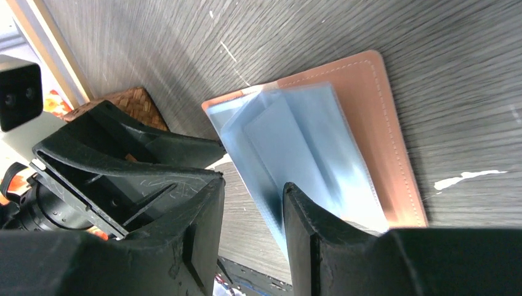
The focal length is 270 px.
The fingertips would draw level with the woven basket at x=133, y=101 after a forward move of 15 centimeters.
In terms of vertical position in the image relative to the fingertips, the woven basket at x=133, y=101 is further up.
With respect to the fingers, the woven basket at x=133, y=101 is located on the left.
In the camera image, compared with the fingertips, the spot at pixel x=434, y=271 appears lower.
